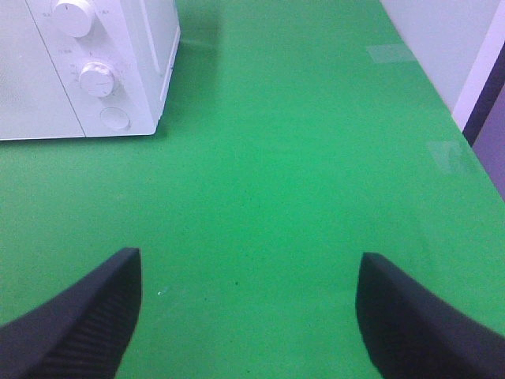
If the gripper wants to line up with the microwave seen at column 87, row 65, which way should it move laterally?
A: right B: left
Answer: B
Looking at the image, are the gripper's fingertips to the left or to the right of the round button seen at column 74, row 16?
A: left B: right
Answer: B
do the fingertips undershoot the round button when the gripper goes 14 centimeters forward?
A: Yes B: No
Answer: A
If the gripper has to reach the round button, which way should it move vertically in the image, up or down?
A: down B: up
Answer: B
